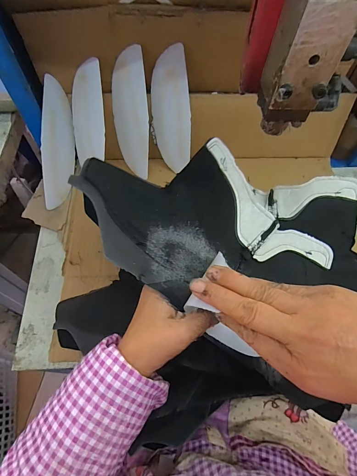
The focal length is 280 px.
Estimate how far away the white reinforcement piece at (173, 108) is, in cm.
50.8
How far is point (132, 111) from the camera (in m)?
0.50
